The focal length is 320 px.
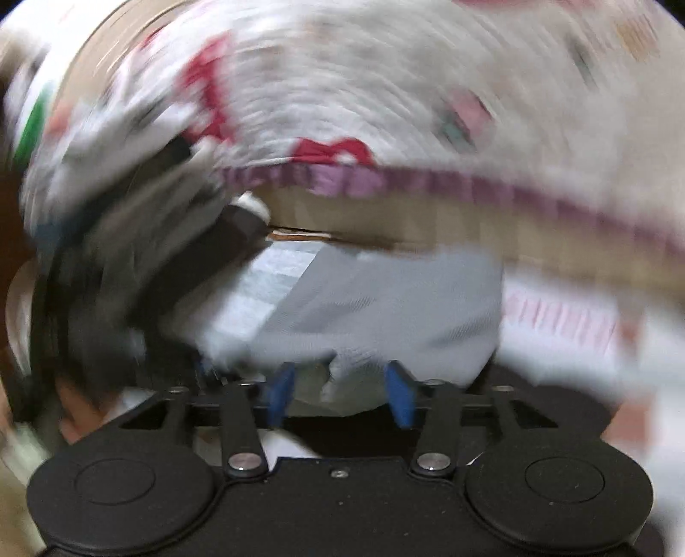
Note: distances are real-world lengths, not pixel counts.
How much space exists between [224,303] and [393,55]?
15.83 inches

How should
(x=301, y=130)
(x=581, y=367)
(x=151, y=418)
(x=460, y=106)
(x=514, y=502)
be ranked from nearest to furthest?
(x=514, y=502) → (x=151, y=418) → (x=581, y=367) → (x=460, y=106) → (x=301, y=130)

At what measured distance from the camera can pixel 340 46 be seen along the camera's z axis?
0.332 meters

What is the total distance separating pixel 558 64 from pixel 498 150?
139mm

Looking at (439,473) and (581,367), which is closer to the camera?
(439,473)

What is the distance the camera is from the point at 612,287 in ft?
1.019

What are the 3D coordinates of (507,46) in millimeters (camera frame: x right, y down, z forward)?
(185, -278, 236)

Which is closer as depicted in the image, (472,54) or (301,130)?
(472,54)

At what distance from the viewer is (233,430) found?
6.9cm

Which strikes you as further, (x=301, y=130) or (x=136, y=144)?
(x=301, y=130)

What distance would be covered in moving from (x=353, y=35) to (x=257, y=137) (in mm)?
229

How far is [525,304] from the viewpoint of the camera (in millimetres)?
324

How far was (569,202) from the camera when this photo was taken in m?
0.306

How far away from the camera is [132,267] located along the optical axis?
12.83 inches

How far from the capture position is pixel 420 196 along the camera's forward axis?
42.3cm

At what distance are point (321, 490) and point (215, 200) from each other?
445mm

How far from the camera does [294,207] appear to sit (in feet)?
1.780

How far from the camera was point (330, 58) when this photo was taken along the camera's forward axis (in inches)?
13.66

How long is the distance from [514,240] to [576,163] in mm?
141

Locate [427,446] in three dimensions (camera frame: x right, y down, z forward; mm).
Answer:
(19, 32, 63)

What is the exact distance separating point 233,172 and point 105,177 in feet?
0.991

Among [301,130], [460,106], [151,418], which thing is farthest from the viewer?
[301,130]

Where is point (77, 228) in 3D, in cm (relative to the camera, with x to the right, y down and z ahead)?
(-27.1, -7.3, 24.7)
